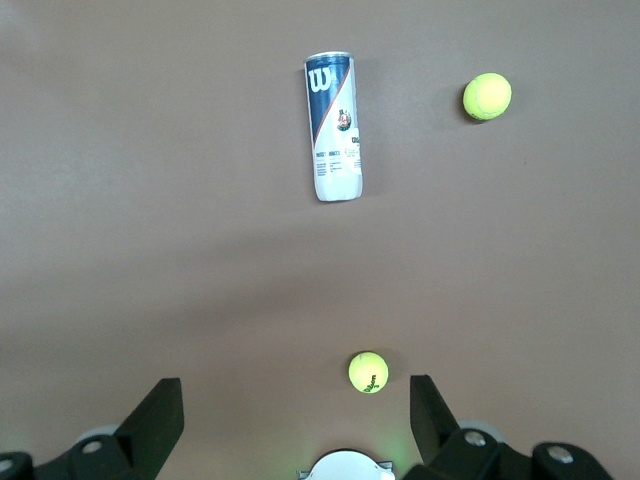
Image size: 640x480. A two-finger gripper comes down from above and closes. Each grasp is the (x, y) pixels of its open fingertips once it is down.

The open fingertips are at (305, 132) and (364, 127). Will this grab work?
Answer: Yes

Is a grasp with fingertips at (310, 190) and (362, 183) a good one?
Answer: No

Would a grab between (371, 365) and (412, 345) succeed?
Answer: No

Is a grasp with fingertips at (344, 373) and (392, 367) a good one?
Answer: Yes

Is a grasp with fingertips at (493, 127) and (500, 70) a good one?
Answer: Yes

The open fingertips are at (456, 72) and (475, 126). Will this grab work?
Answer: No

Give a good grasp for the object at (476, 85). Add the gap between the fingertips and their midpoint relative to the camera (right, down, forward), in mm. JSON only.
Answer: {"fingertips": [[475, 70], [493, 124]], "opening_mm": 85, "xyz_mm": [245, -216, 580]}

